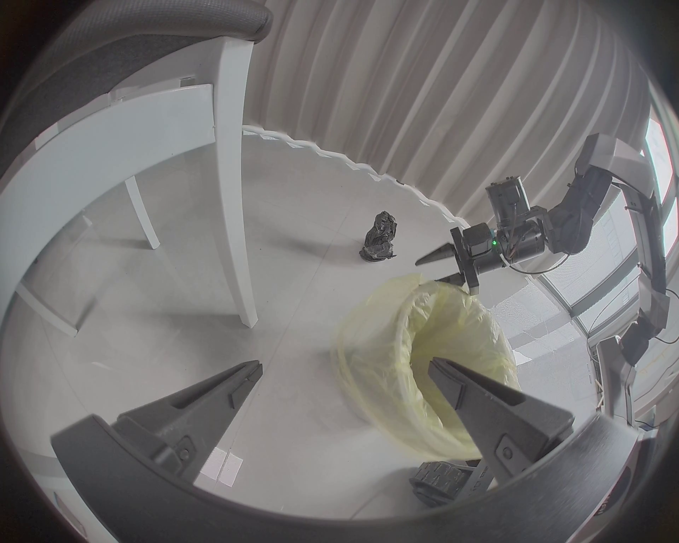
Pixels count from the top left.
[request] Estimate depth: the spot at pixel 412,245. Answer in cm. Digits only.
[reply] 71
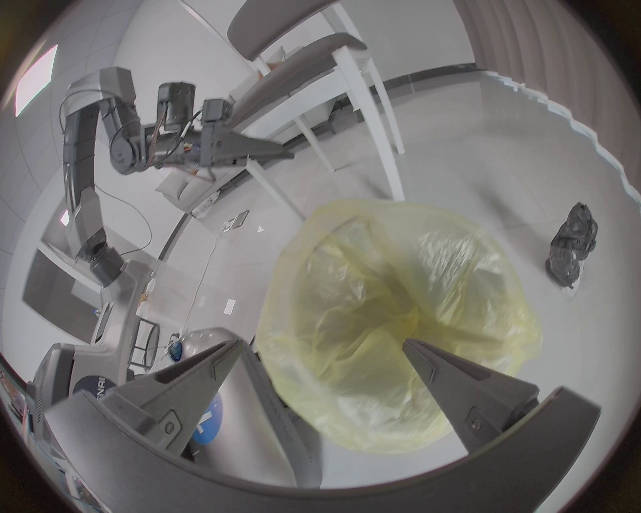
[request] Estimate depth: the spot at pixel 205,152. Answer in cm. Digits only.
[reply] 18
